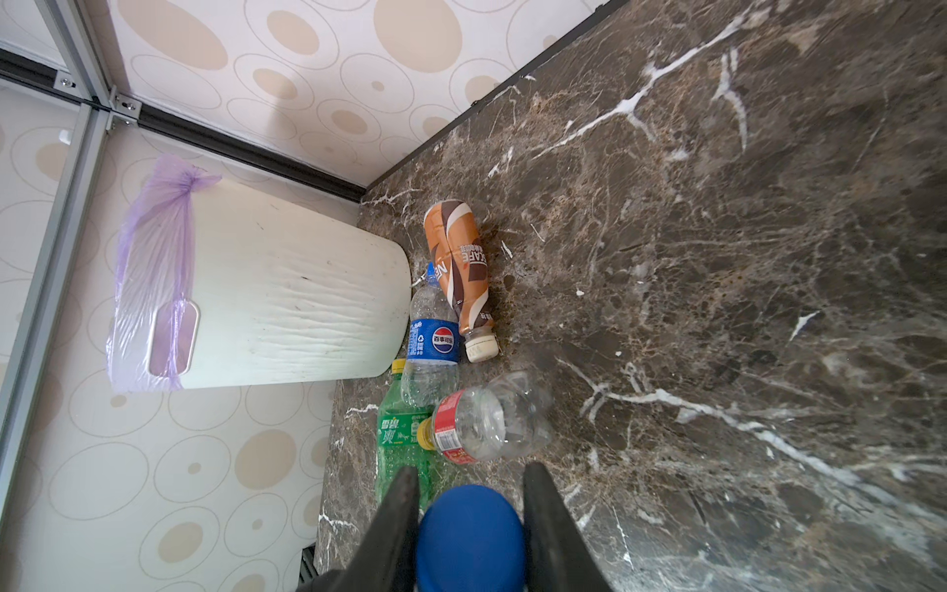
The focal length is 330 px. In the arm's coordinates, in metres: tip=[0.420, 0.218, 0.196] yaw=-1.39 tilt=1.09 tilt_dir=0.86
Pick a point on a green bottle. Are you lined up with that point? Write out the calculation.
Green bottle: pixel (403, 436)
Going straight down, the gripper lands at: (469, 482)
Gap right in the image ≈ -0.277 m
Gap up in the image ≈ -0.014 m, after correcting for the viewing angle (in raw pixels, the point is above the landing spot)
Image right, in the arm's axes = (cos(yaw), sin(yaw)) = (cos(-1.39), sin(-1.39)) = (0.180, -0.984)
Image up, in the arm's axes = (-sin(yaw), cos(yaw)) = (0.984, 0.180)
Move = gap right × image right + gap up × image up = -0.277 × (0.180, -0.984) + (-0.014) × (0.984, 0.180) = (-0.064, 0.270) m
New position = tip + move = (0.420, 0.218) + (-0.064, 0.270) = (0.356, 0.488) m
Distance to move = √((-0.064)² + 0.270²) = 0.277 m
Lined up (within 0.02 m)? 0.277 ≥ 0.02, so no
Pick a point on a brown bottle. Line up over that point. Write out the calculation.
Brown bottle: pixel (455, 260)
Going straight down, the gripper lands at: (469, 482)
Gap right in the image ≈ -0.170 m
Gap up in the image ≈ 0.150 m
Image right, in the arm's axes = (cos(yaw), sin(yaw)) = (cos(-1.39), sin(-1.39)) = (0.180, -0.984)
Image up, in the arm's axes = (-sin(yaw), cos(yaw)) = (0.984, 0.180)
Move = gap right × image right + gap up × image up = -0.170 × (0.180, -0.984) + 0.150 × (0.984, 0.180) = (0.117, 0.194) m
New position = tip + move = (0.420, 0.218) + (0.117, 0.194) = (0.537, 0.412) m
Distance to move = √(0.117² + 0.194²) = 0.227 m
Already lined up (within 0.02 m)? 0.227 ≥ 0.02, so no
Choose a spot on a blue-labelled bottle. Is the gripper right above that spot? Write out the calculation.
Blue-labelled bottle: pixel (432, 341)
Going straight down, the gripper lands at: (469, 482)
Gap right in the image ≈ -0.218 m
Gap up in the image ≈ 0.080 m
Image right, in the arm's axes = (cos(yaw), sin(yaw)) = (cos(-1.39), sin(-1.39)) = (0.180, -0.984)
Image up, in the arm's axes = (-sin(yaw), cos(yaw)) = (0.984, 0.180)
Move = gap right × image right + gap up × image up = -0.218 × (0.180, -0.984) + 0.080 × (0.984, 0.180) = (0.039, 0.229) m
New position = tip + move = (0.420, 0.218) + (0.039, 0.229) = (0.459, 0.447) m
Distance to move = √(0.039² + 0.229²) = 0.232 m
Lined up (within 0.02 m)? 0.232 ≥ 0.02, so no
